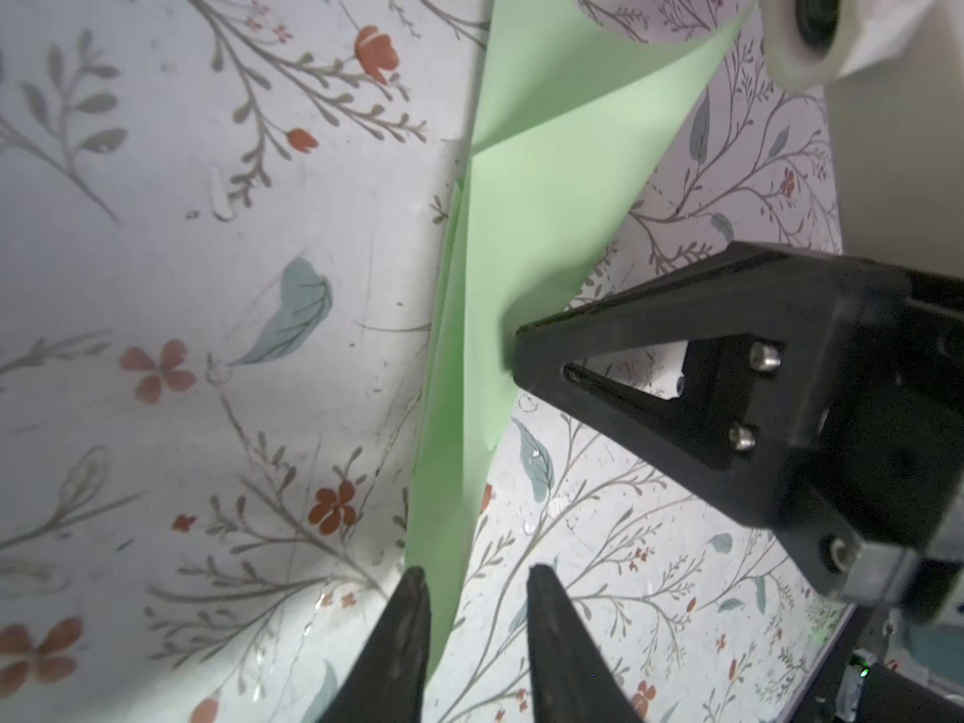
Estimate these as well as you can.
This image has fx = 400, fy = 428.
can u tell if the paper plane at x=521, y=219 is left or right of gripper right
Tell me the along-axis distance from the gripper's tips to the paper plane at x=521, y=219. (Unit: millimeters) About 75 mm.
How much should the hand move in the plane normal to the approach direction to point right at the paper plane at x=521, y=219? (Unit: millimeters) Right: 14 mm, then up: 67 mm.
